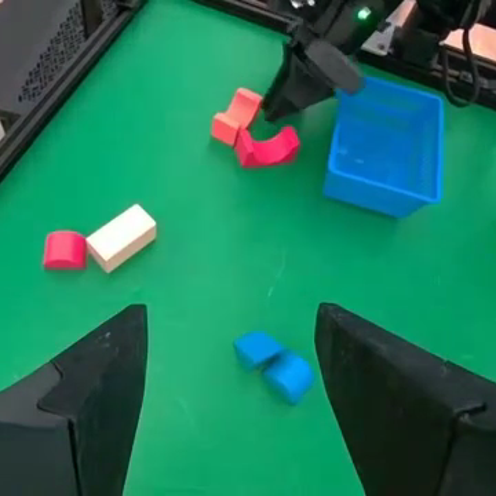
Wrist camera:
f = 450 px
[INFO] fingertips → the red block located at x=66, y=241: 32.3 cm.
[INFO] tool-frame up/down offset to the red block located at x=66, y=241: Down by 7.5 cm.
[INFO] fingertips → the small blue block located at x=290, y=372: 28.4 cm.
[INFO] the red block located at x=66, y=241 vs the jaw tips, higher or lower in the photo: Higher.
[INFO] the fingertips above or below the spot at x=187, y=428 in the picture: Above.
